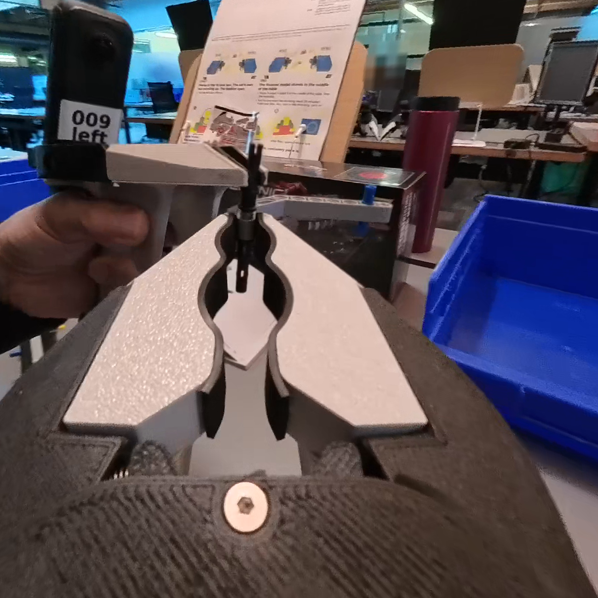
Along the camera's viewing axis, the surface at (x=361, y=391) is 7.4 centimetres out.
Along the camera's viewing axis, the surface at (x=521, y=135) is 180.8 centimetres out.
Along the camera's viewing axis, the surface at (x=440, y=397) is 7.6 centimetres out.
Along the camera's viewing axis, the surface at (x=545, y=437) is 29.4 centimetres out.
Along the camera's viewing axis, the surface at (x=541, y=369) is 36.8 centimetres out.
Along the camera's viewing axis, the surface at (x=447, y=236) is 65.0 centimetres out.
